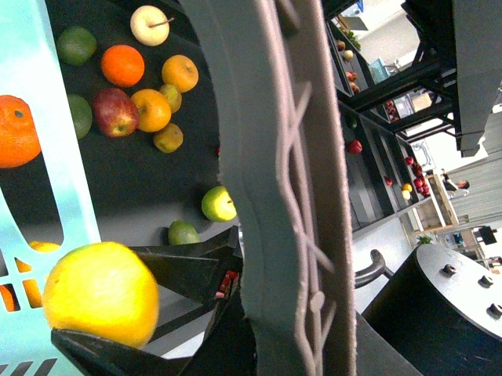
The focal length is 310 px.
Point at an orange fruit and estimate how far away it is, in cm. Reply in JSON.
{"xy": [122, 64], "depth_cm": 57.3}
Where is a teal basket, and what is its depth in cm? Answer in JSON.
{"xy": [32, 48], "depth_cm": 17.9}
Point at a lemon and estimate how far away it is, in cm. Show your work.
Location: (102, 291)
Edges: (49, 276), (158, 303)
Apparent span = √((158 - 49)² + (303 - 276)²) = 112 px
Actual span ≈ 5.4 cm
Depth = focal length · actual span / apparent span = 310 · 5.4 / 112 = 14.9 cm
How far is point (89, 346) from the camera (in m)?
0.123
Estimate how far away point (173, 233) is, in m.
0.564
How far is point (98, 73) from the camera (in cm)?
58.3
